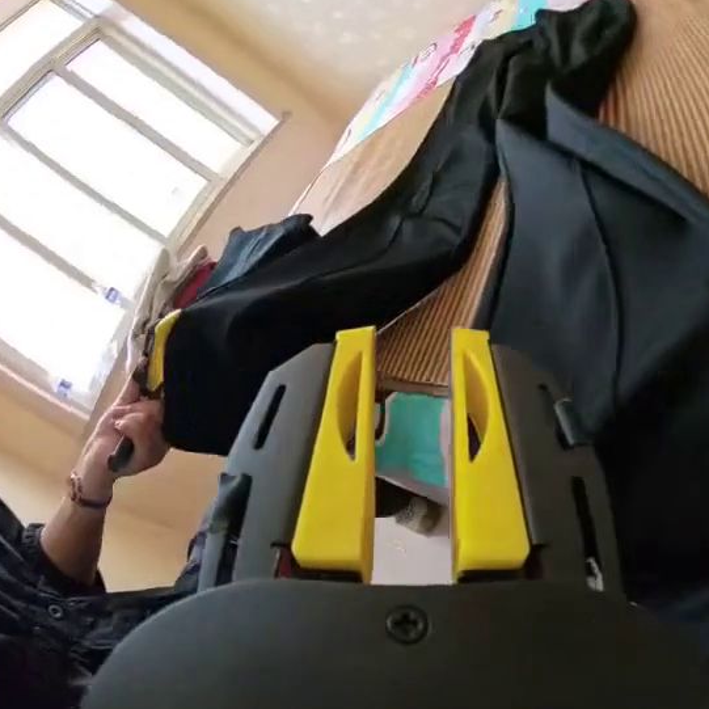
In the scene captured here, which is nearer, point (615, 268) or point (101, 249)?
point (615, 268)

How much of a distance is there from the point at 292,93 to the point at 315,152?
0.452 metres

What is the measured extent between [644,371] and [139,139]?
253.6 cm

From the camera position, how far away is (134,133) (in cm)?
176.7

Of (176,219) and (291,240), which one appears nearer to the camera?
(291,240)

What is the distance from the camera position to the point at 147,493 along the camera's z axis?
1767 mm

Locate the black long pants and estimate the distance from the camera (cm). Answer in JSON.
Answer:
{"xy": [670, 329], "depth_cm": 17.7}

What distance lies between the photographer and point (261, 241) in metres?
0.855

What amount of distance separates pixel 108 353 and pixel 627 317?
2.129 meters

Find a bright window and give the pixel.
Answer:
(39, 198)

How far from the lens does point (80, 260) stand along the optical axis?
1666mm

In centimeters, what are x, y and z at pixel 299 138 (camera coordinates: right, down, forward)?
(-37.3, -132.6, 204.7)

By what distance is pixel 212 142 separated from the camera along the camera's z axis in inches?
80.89

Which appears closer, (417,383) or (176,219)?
(417,383)

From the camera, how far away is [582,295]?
24.4cm

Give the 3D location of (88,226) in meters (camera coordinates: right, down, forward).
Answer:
(-1.480, -0.677, 1.674)

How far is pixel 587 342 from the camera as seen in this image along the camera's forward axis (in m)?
0.227

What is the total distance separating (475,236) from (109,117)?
7.952 feet

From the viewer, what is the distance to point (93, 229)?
1.691 meters
